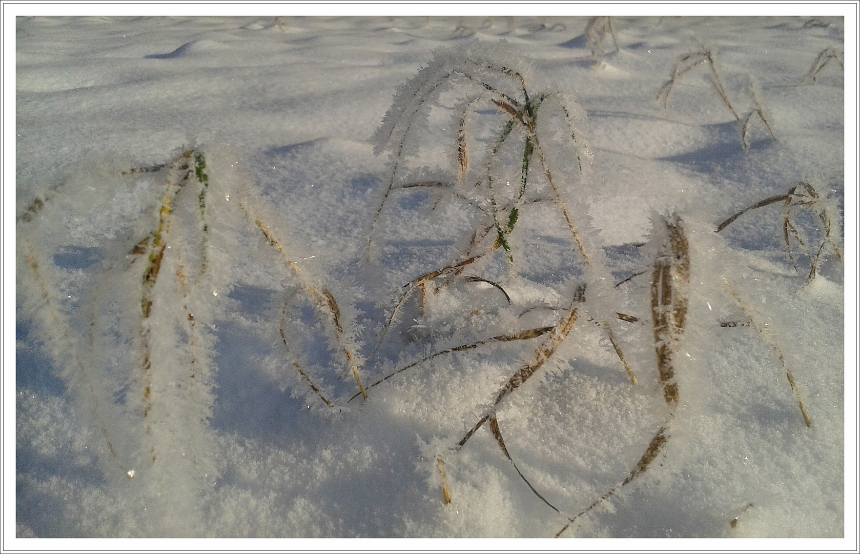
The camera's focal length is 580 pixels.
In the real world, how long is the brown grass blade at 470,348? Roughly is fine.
0.10m

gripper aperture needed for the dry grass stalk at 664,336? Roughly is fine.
0.01m

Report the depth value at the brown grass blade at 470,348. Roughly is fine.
0.26m

